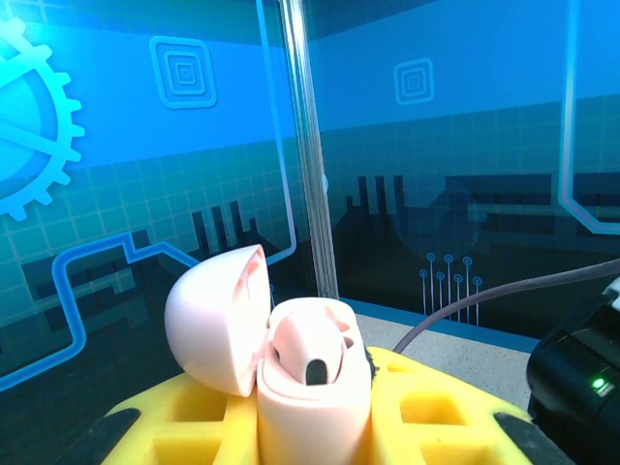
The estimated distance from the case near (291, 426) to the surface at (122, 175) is 60.9 centimeters.
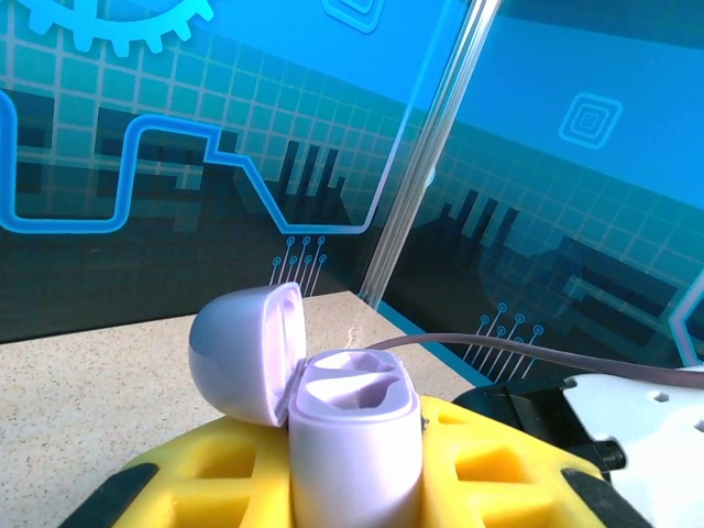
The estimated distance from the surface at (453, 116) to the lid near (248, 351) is 84.8 centimeters.
